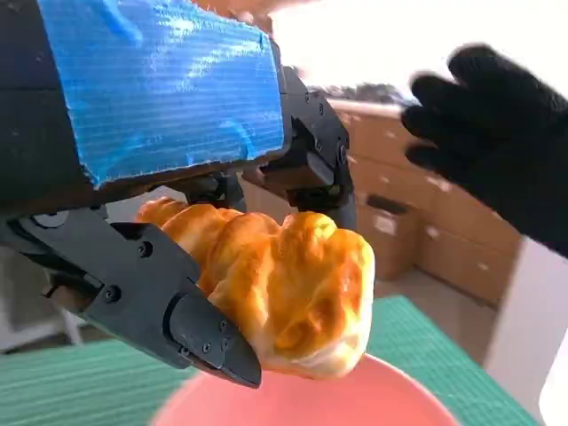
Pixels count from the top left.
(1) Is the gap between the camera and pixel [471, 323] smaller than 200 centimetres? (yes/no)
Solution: Yes
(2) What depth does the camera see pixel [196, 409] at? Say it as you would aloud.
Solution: Twenty-four centimetres
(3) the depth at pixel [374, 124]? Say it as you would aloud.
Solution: One hundred ninety-eight centimetres
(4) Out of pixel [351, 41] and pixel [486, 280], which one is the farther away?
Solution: Pixel [351, 41]
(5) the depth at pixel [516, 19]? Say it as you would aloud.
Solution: One hundred fifty-nine centimetres
